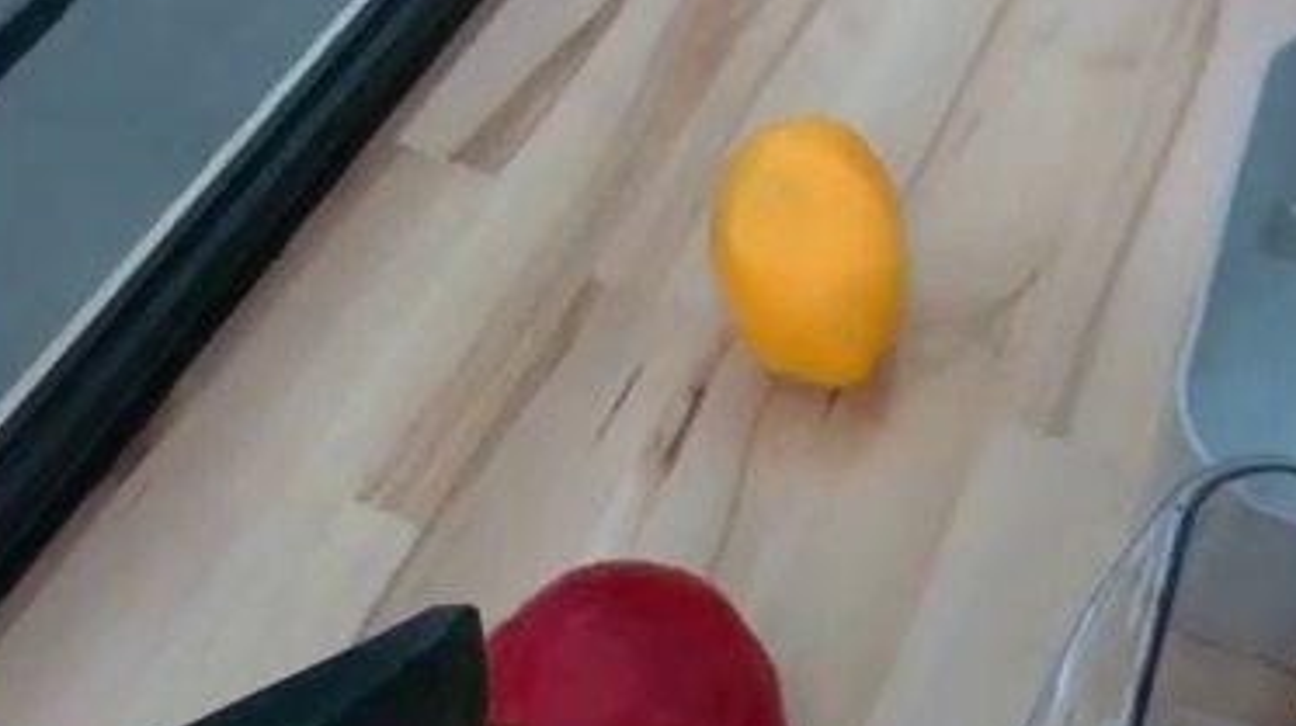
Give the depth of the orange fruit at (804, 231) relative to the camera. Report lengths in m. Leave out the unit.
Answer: 0.287
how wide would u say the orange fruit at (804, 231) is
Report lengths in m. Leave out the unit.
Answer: 0.050
